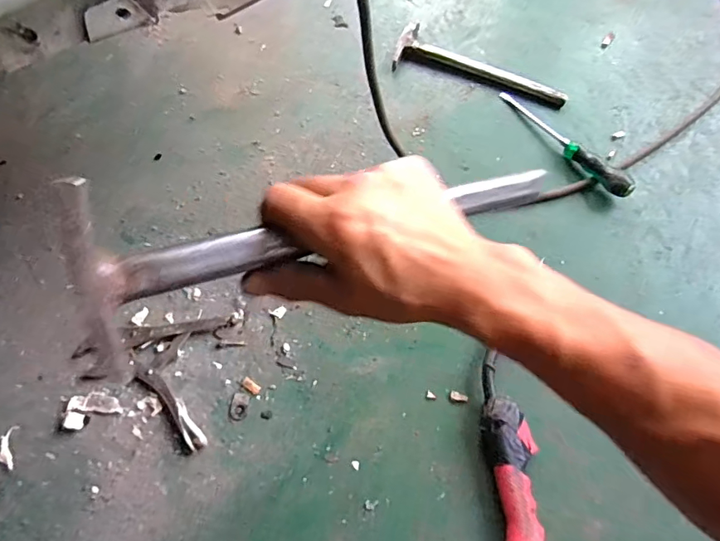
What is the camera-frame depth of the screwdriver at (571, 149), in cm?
73.1
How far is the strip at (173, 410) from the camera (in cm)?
58.8
